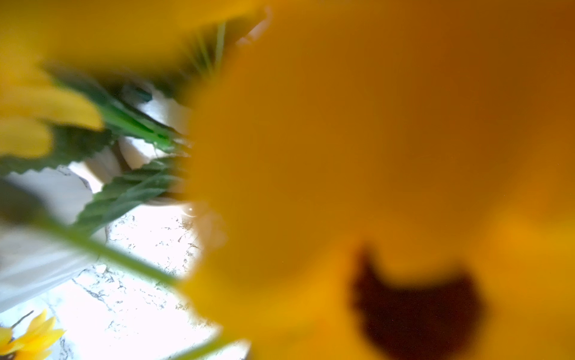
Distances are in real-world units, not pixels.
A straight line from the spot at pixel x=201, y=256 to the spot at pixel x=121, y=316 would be 0.19 meters long.
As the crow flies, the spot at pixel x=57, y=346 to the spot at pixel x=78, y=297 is 0.05 meters.
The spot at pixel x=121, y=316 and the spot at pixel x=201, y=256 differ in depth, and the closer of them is the spot at pixel x=201, y=256.
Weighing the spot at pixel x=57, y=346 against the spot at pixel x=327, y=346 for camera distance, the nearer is the spot at pixel x=327, y=346.
